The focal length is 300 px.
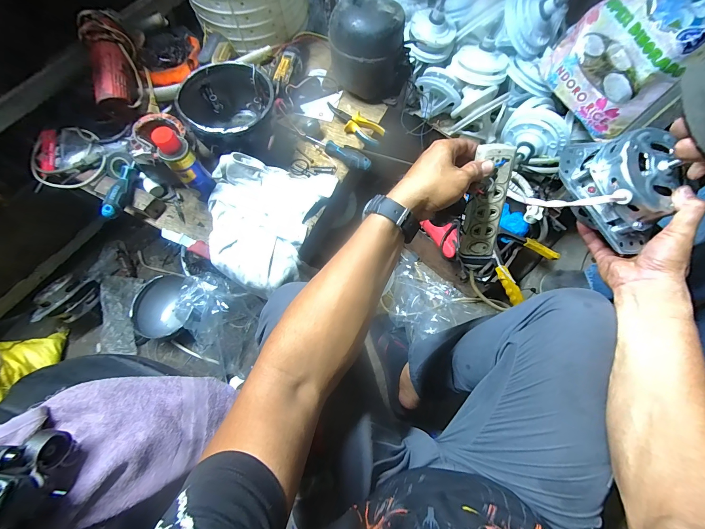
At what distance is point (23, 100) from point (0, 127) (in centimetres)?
10.7

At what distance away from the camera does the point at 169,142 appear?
491mm

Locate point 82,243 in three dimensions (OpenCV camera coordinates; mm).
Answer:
(-866, -67, 956)

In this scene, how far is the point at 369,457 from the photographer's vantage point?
0.384 meters

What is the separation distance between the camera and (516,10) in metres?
0.681

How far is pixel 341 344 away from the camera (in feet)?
1.064

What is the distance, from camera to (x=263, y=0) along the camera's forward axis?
0.660 m

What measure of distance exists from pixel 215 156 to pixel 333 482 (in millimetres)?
597

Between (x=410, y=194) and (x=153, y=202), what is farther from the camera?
(x=153, y=202)

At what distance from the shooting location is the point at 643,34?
544 millimetres

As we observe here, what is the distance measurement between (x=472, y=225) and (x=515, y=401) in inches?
9.84

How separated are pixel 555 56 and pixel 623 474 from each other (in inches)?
32.03

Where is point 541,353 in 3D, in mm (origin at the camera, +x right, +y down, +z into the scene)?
(246, 115, 386)

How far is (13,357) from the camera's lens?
0.756 meters

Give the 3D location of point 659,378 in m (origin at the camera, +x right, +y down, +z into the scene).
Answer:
(0.323, 0.119, 0.312)

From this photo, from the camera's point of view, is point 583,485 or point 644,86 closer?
point 583,485

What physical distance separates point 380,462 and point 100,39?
926 millimetres

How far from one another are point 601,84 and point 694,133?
0.409 m

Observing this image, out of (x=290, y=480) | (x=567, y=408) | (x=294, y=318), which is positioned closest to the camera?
(x=290, y=480)

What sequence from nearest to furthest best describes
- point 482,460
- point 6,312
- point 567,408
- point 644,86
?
point 567,408, point 482,460, point 644,86, point 6,312

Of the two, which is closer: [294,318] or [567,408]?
[294,318]

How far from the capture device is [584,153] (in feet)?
1.347

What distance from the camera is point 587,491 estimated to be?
1.216ft
